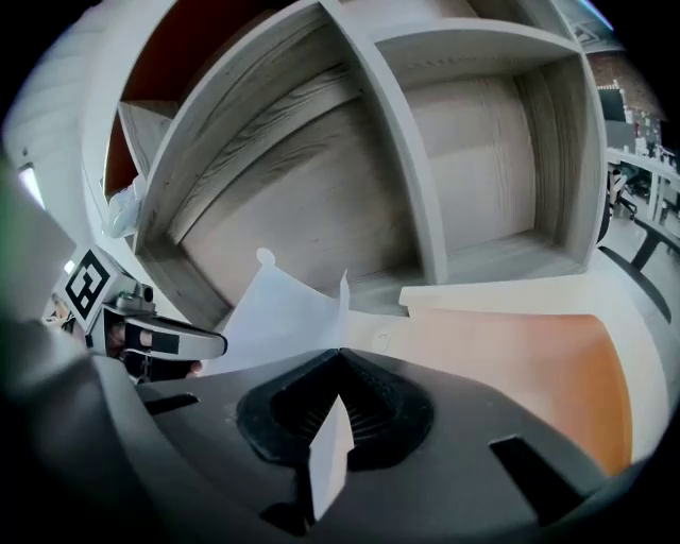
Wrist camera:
(1) distance camera the surface at (236, 354)
Solution: About 15.2 cm.
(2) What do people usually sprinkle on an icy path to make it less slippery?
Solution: Salt or grit
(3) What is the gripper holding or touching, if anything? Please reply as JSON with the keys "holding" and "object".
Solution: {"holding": true, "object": "thin pale sheet, like paper or plastic"}
(4) I'd like the distance from the camera to the surface at (245, 238).
Solution: It's about 32.3 cm away.
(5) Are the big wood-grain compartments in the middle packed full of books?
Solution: No, they look empty.
(6) Give me the range from the camera to the sheet at (278, 315).
Solution: Somewhere near 18.5 cm.
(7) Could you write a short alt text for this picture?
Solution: A fisheye wrist-camera view of a gripper holding a thin pale sheet in front of empty wood-grain shelves.
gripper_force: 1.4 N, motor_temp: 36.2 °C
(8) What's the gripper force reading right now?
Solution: 1.4 N
